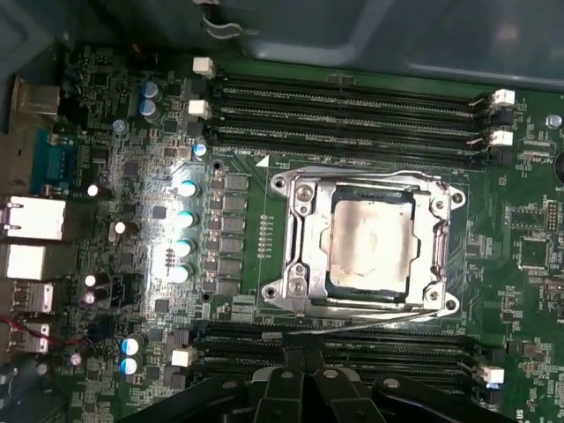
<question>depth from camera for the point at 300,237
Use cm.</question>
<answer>~17.5 cm.</answer>
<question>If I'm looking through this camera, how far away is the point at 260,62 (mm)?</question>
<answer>~181 mm.</answer>
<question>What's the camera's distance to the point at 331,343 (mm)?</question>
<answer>~177 mm.</answer>
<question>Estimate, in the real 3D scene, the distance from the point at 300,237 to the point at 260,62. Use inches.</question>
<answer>~3.7 in.</answer>
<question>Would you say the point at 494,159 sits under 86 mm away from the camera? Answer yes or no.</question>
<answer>No.</answer>
